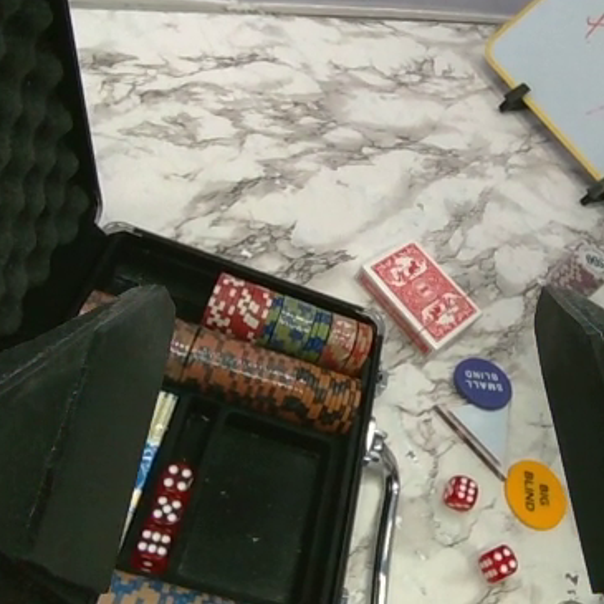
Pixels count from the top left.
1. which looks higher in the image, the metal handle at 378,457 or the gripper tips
the gripper tips
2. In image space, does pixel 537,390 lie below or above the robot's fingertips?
below
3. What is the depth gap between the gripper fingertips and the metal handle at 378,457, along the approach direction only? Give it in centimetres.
6.7
